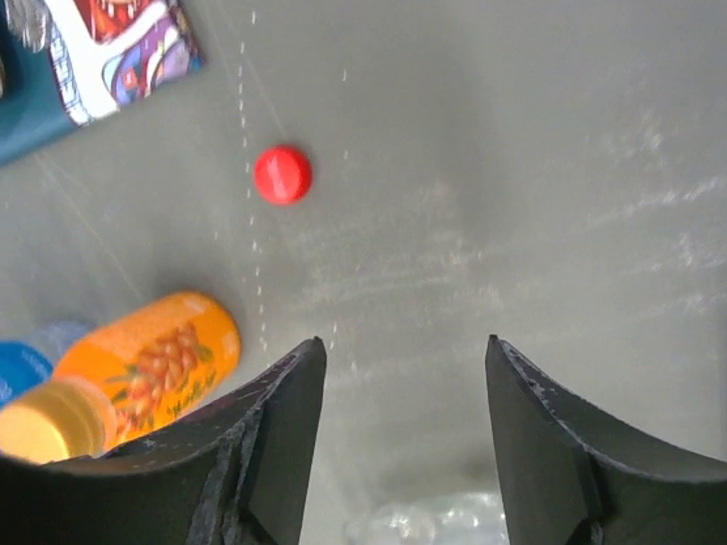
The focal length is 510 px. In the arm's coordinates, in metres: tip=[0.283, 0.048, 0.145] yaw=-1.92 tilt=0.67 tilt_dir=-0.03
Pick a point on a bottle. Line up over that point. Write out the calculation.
Bottle: at (144, 369)
Spot straight below the gripper: (468, 260)
Error right in the image ~ -0.146 m
Error up in the image ~ -0.048 m
Image right, in the arm's axes = (cos(yaw), sin(yaw)) = (cos(-1.92), sin(-1.92)) = (-0.342, -0.940)
Image up, in the arm's axes = (-sin(yaw), cos(yaw)) = (0.940, -0.342)
Move = error right * image right + error up * image up = -0.146 * (-0.342, -0.940) + (-0.048) * (0.940, -0.342) = (0.005, 0.154) m
New position = tip + move = (0.283, 0.048) + (0.005, 0.154) = (0.288, 0.202) m
Length of the move = sqrt(0.005**2 + 0.154**2) = 0.154 m
Lined up before moving (within 0.02 m)? 0.154 >= 0.02, so no
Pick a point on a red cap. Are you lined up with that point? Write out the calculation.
Red cap: at (283, 169)
Spot straight below the gripper: (468, 260)
Error right in the image ~ -0.098 m
Error up in the image ~ 0.046 m
Image right, in the arm's axes = (cos(yaw), sin(yaw)) = (cos(-1.92), sin(-1.92)) = (-0.342, -0.940)
Image up, in the arm's axes = (-sin(yaw), cos(yaw)) = (0.940, -0.342)
Move = error right * image right + error up * image up = -0.098 * (-0.342, -0.940) + 0.046 * (0.940, -0.342) = (0.077, 0.076) m
New position = tip + move = (0.283, 0.048) + (0.077, 0.076) = (0.360, 0.124) m
Length of the move = sqrt(0.077**2 + 0.076**2) = 0.108 m
Lined up (within 0.02 m)? 0.108 >= 0.02, so no
